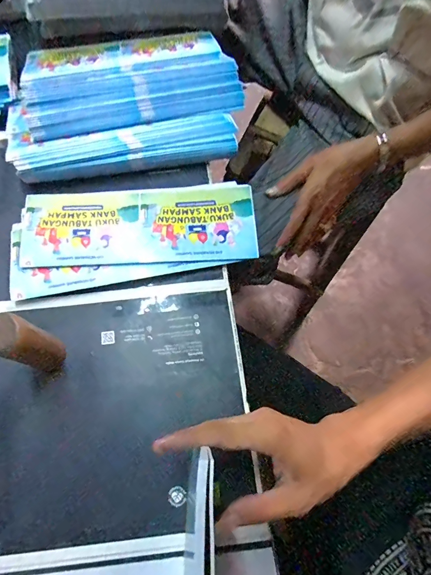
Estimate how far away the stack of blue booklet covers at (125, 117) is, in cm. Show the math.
Opposite edges: (7, 120), (244, 93)
True span ≈ 35.0 cm
Span in the image = √((244 − 7)² + (120 − 93)²) = 239 px
Focal length ≈ 320 px
Depth = focal length × true span / span in the image = 320 × 35.0 / 239 = 46.9 cm
